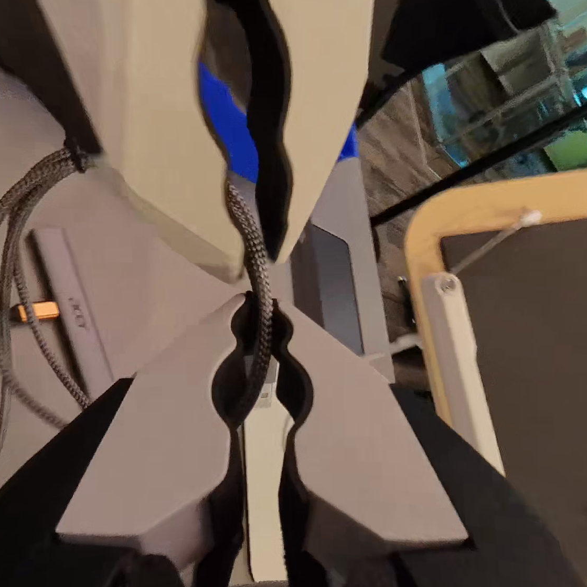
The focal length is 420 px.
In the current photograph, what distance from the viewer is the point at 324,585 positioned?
288 mm

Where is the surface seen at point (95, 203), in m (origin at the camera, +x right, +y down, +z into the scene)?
(-0.149, -0.064, 0.313)

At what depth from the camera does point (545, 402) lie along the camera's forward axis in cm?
26.9

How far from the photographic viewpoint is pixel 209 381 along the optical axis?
9.3 centimetres

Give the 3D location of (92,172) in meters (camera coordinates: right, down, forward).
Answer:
(-0.154, -0.089, 0.321)

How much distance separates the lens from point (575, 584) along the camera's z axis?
0.188ft

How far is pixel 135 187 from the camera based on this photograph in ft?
0.30

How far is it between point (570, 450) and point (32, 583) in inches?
11.70

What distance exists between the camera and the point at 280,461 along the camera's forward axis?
13.81 inches

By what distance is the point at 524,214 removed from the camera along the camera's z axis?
0.31 metres

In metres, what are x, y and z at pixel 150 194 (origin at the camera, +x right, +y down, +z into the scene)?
(-0.032, -0.021, 0.093)

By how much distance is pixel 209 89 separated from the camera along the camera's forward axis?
0.34 metres

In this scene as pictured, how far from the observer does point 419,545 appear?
0.06 meters
